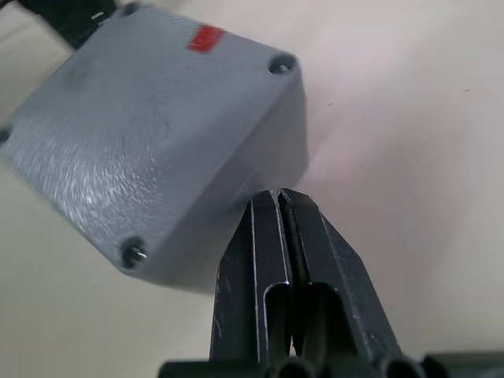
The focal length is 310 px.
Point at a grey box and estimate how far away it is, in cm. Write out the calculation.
Location: (150, 139)
Edges: (82, 233), (263, 45)
Size in pixels = √((263 − 82)² + (233 − 45)²) = 261 px
Real size ≈ 6.8 cm
Depth = focal length × real size / size in pixels = 310 × 6.8 / 261 = 8.1 cm
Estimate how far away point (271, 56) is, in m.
0.08
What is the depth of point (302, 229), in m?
0.07
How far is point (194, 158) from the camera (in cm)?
7.7
